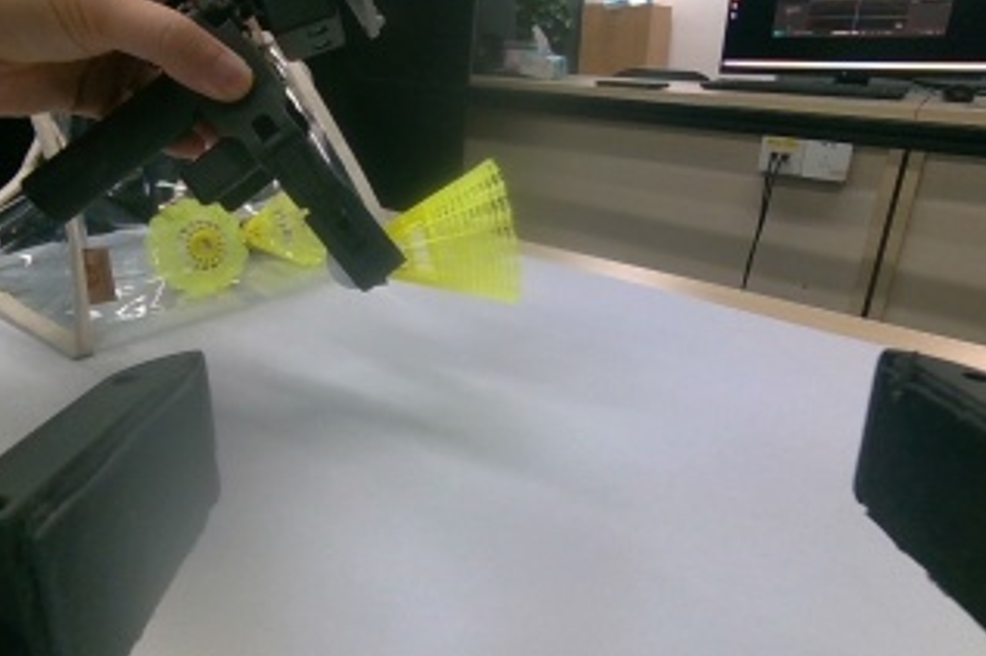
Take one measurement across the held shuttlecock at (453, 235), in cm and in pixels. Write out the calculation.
Real size ~ 5.2 cm
Edges: (395, 244), (512, 228)
Size in pixels = sqrt((512 - 395)**2 + (244 - 228)**2) = 118 px
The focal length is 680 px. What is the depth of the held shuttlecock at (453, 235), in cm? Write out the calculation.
Distance = focal length * real size / size in pixels = 680 * 5.2 / 118 = 30.0 cm
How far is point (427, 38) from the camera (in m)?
1.12
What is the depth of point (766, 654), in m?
0.20
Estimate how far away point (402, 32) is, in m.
1.12
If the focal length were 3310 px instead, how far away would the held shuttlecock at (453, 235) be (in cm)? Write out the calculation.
Distance = focal length * real size / size in pixels = 3310 * 5.2 / 118 = 145.9 cm
